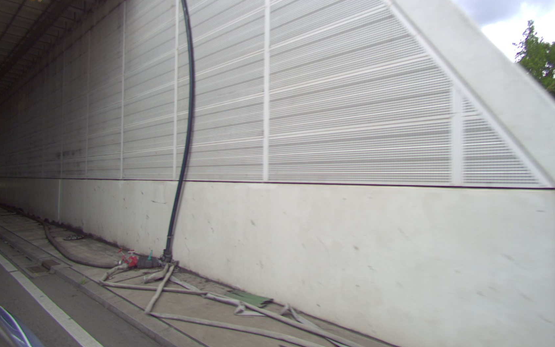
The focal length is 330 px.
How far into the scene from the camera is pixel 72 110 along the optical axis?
27.9ft

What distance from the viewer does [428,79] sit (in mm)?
2512

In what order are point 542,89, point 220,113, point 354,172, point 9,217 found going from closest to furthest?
point 542,89 < point 354,172 < point 220,113 < point 9,217

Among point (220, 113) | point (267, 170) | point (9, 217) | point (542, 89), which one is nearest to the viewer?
point (542, 89)

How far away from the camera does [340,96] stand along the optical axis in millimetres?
3030

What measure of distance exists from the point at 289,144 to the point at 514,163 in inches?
78.3

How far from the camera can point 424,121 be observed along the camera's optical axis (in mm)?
2562

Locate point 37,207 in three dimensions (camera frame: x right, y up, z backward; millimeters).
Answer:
(-7774, -1066, -10776)

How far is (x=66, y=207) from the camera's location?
8675mm

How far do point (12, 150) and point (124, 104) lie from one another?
11.1 meters

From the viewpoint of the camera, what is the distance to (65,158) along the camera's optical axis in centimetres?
883

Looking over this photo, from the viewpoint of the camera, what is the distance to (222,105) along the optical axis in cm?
427

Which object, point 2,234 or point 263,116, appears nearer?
point 263,116

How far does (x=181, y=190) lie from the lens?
4.87 m

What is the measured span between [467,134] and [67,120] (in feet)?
31.2

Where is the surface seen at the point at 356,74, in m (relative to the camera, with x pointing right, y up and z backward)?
(0.72, 0.87, -2.95)

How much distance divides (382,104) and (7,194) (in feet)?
56.2

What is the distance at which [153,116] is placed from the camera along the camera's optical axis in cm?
551

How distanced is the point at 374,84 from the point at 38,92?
12240 millimetres

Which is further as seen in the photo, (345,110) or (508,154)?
(345,110)

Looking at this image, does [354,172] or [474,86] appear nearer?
[474,86]

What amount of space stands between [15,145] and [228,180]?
13.5 m

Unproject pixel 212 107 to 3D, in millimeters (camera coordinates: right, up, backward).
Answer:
(-879, 871, -4440)
